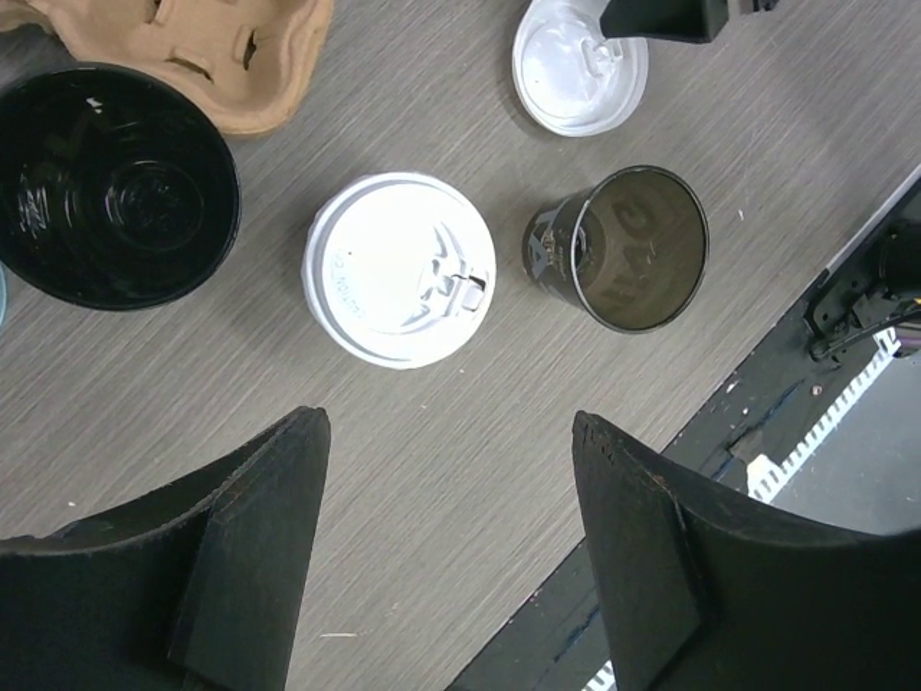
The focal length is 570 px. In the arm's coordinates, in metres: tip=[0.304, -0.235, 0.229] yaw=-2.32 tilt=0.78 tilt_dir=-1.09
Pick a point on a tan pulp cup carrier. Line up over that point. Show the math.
Tan pulp cup carrier: pixel (241, 56)
Spot straight below the gripper: (373, 352)
Gap right in the image: about -0.051 m
Gap up in the image: about 0.144 m
Image right, in the arm's axes = (cos(yaw), sin(yaw)) = (cos(-2.32), sin(-2.32)) = (-0.681, -0.732)
Image up, in the arm's axes = (-sin(yaw), cos(yaw)) = (0.732, -0.681)
Move = gap right * image right + gap up * image up = -0.051 * (-0.681, -0.732) + 0.144 * (0.732, -0.681) = (0.140, -0.061) m
Goal = tip + move = (0.304, -0.235) + (0.140, -0.061) = (0.444, -0.296) m
Length of the move = sqrt(0.140^2 + (-0.061)^2) = 0.153 m
Lined up before moving (within 0.02 m)? 0.153 >= 0.02, so no
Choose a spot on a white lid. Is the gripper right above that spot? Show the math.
White lid: pixel (397, 274)
Spot straight below the gripper: (373, 352)
Gap right in the image: about 0.012 m
Gap up in the image: about 0.036 m
Image right, in the arm's axes = (cos(yaw), sin(yaw)) = (cos(-2.32), sin(-2.32)) = (-0.681, -0.732)
Image up, in the arm's axes = (-sin(yaw), cos(yaw)) = (0.732, -0.681)
Move = gap right * image right + gap up * image up = 0.012 * (-0.681, -0.732) + 0.036 * (0.732, -0.681) = (0.018, -0.033) m
Goal = tip + move = (0.304, -0.235) + (0.018, -0.033) = (0.322, -0.268) m
Length of the move = sqrt(0.018^2 + (-0.033)^2) = 0.038 m
Lined up (within 0.02 m)? 0.038 >= 0.02, so no
